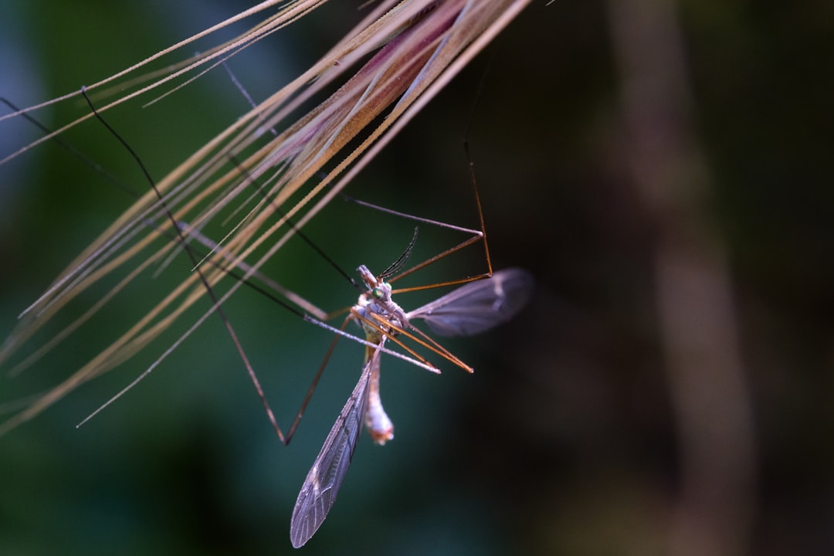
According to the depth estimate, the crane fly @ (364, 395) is 76 millimeters from the camera.
